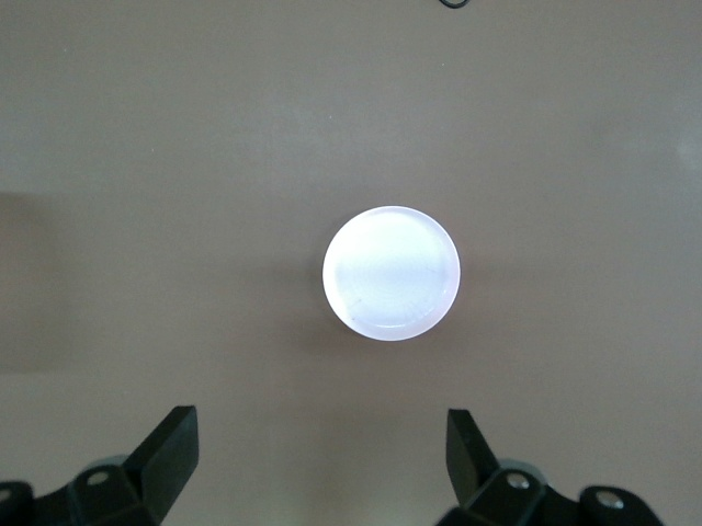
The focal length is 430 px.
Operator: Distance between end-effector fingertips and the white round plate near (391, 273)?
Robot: approx 17 in
